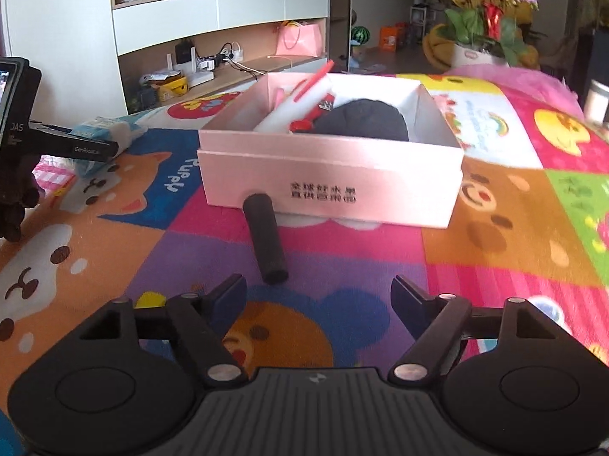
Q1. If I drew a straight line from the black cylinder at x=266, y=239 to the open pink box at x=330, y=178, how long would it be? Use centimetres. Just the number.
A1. 6.3

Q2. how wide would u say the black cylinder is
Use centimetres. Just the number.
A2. 1.9

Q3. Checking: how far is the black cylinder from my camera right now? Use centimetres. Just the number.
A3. 20.5

